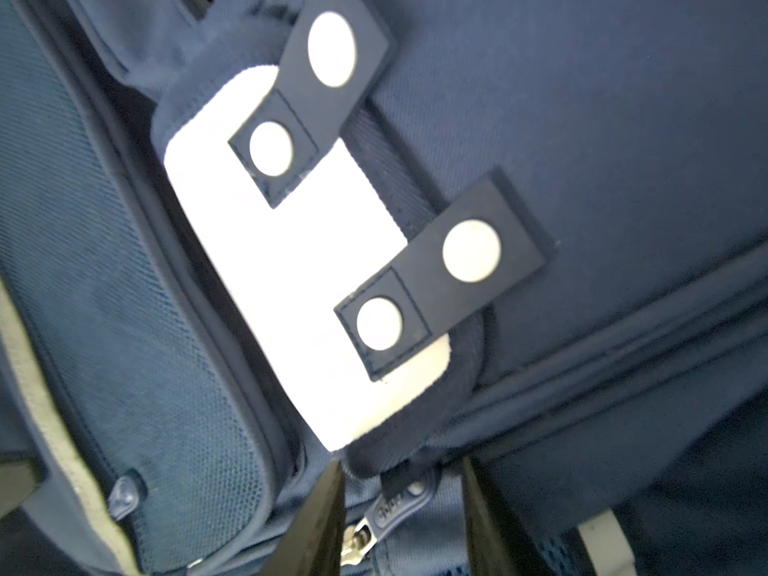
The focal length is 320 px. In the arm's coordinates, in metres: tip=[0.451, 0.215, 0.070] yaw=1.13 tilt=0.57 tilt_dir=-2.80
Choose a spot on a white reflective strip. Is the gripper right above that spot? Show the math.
White reflective strip: at (606, 543)
Going straight down, the gripper lands at: (404, 473)
Error right in the image ≈ 0.052 m
Error up in the image ≈ -0.007 m
Image right, in the arm's axes = (cos(yaw), sin(yaw)) = (cos(1.13), sin(1.13)) = (0.427, 0.904)
Image up, in the arm's axes = (-sin(yaw), cos(yaw)) = (-0.904, 0.427)
Move = error right × image right + error up × image up = 0.052 × (0.427, 0.904) + (-0.007) × (-0.904, 0.427) = (0.029, 0.044) m
Goal = tip + move = (0.451, 0.215) + (0.029, 0.044) = (0.480, 0.259) m
Length of the move = √(0.029² + 0.044²) = 0.053 m
Lined up (within 0.02 m)? 0.053 ≥ 0.02, so no
